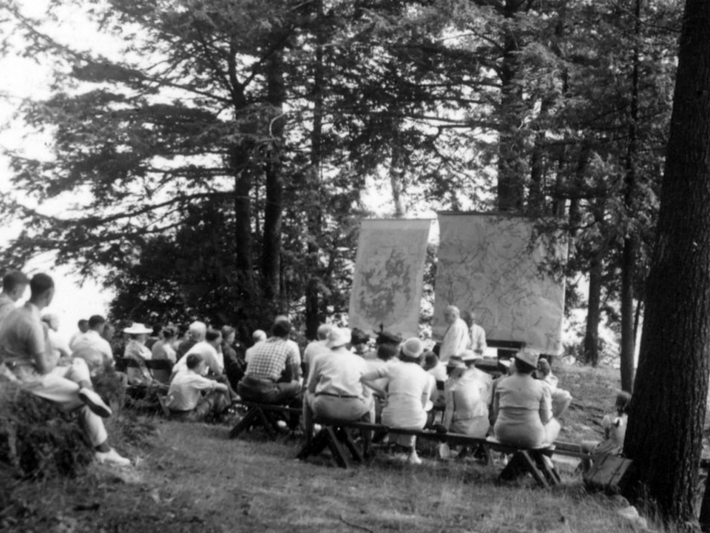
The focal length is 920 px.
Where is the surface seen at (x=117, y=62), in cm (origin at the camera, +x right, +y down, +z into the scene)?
(-588, -504, 2299)

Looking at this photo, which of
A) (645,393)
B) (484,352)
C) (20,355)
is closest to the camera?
(20,355)

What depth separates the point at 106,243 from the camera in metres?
23.5

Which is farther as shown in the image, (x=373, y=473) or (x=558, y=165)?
(x=558, y=165)

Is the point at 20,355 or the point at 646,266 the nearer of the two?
the point at 20,355

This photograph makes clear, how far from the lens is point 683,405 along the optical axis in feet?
28.3

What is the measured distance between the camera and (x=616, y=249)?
710 inches

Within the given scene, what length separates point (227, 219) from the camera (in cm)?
2662

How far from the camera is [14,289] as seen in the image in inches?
292

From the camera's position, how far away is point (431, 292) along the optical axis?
1385 inches

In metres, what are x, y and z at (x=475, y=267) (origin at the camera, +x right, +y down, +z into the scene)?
(2.37, 0.02, 18.09)

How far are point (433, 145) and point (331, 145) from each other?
2.57 m

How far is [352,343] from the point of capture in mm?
13181

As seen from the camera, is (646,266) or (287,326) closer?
(287,326)

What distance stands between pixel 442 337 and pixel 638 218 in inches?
171

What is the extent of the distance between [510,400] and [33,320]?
5.07 m

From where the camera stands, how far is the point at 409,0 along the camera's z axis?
74.9 feet

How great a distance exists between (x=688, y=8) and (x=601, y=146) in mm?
8523

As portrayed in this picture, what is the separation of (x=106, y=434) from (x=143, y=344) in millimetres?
8780

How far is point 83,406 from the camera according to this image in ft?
23.6

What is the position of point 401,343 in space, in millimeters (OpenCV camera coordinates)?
(595, 985, 11830)

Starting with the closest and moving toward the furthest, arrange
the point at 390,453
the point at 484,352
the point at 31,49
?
the point at 390,453
the point at 484,352
the point at 31,49

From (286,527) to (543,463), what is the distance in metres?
3.85
